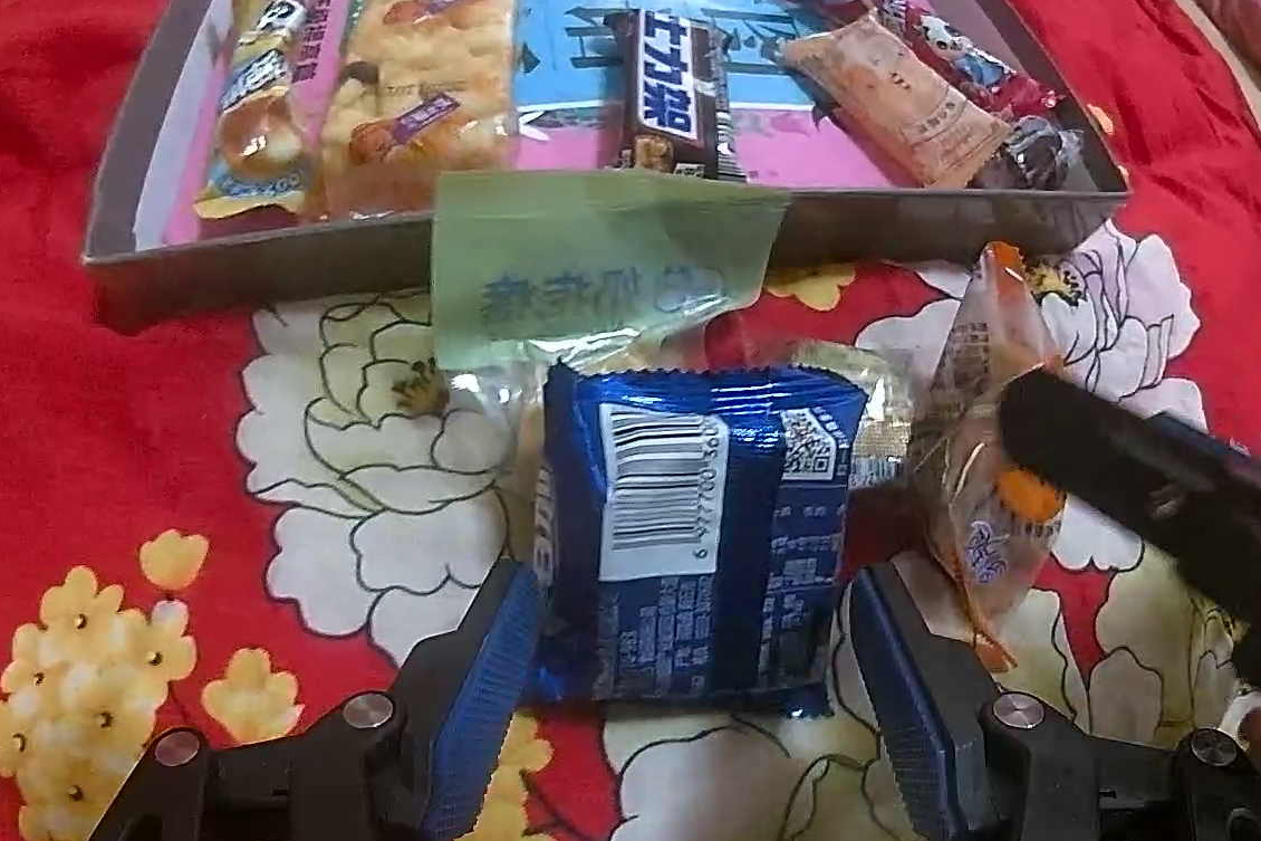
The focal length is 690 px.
Q1. Is the pale pastry pack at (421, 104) on the right-hand or left-hand side of the blue foil biscuit packet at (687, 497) in this picture?
A1. Left.

Q2. Ignoring left and right, is the pale pastry pack up or down from the blue foil biscuit packet in the picture?
A2. Up.

Q3. Does the blue foil biscuit packet span more than 0.1 meters in width?
A3. No.

